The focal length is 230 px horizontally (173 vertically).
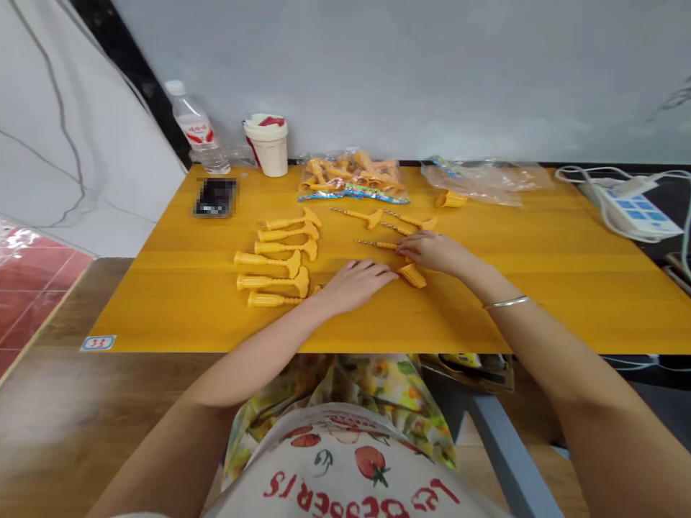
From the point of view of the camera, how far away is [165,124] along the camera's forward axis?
1.490ft

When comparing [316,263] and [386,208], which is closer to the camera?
[316,263]

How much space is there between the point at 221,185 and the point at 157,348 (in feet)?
1.813

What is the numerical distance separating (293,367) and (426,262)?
15.92 inches

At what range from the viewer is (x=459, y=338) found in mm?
411

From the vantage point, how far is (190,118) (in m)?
0.406

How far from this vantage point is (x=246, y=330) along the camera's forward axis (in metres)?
0.341

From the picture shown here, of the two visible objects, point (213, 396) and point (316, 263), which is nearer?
point (213, 396)

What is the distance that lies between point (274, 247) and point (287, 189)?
23.3 cm

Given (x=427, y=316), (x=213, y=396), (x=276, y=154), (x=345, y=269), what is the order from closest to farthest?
(x=213, y=396) → (x=345, y=269) → (x=427, y=316) → (x=276, y=154)

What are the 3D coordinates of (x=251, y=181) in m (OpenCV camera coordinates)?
(-0.238, -0.260, 0.552)

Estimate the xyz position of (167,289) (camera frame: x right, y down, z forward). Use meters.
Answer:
(-0.304, 0.068, 0.358)

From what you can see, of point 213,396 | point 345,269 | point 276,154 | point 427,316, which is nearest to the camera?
point 213,396

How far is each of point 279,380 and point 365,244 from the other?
1.345ft

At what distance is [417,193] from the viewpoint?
22.96 inches

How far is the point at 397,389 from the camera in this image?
48.6 centimetres

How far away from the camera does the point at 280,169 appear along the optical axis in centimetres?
53.9

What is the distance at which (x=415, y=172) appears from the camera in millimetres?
647

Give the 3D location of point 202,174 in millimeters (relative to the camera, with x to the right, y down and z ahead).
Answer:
(-362, -282, 533)

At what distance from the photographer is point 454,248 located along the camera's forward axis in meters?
0.361

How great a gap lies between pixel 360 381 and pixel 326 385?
0.088m

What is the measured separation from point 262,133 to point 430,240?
42.7 centimetres
